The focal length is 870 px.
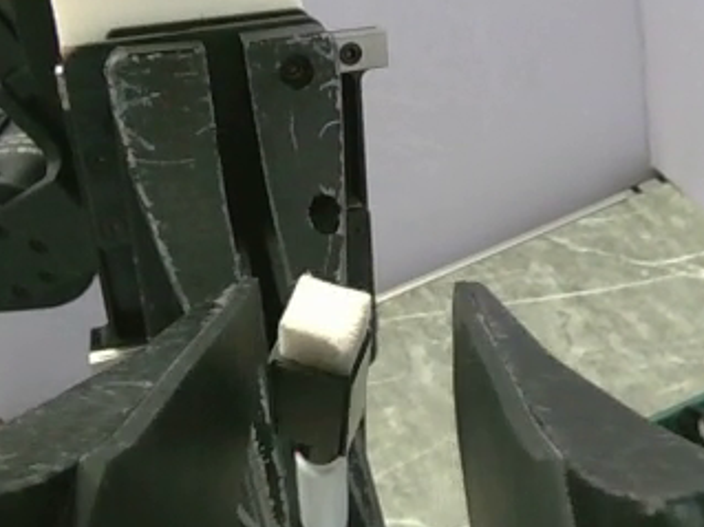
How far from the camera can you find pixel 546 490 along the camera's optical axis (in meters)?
0.065

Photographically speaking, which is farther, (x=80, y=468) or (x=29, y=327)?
(x=29, y=327)

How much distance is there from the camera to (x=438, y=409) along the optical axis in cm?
72.3

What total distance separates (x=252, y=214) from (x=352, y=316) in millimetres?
72

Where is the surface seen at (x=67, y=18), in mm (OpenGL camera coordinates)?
(-66, 57, -200)

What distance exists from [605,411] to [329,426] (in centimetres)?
6.3

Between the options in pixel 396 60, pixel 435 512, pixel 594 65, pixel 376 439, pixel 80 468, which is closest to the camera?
pixel 80 468

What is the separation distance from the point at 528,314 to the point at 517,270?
0.197 ft

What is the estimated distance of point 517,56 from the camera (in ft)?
2.628

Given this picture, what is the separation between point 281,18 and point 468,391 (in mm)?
127

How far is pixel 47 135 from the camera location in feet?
0.929

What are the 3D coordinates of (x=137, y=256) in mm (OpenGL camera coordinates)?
(-51, 2, -208)

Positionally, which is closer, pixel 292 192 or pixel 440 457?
pixel 292 192

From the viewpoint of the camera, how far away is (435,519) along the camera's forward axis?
0.646 metres

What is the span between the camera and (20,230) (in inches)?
11.69

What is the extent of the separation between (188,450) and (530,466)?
0.135 feet

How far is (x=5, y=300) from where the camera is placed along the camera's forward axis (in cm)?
32.0

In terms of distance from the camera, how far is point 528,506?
0.219ft

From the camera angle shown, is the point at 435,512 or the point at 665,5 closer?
the point at 435,512

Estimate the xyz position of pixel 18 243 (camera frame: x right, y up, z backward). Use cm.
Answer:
(-11.4, 0.7, -30.1)

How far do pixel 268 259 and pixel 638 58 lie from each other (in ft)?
2.416

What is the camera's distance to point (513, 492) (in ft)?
0.242

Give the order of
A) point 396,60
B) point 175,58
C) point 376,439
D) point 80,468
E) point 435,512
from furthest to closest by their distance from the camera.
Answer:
point 396,60 → point 376,439 → point 435,512 → point 175,58 → point 80,468
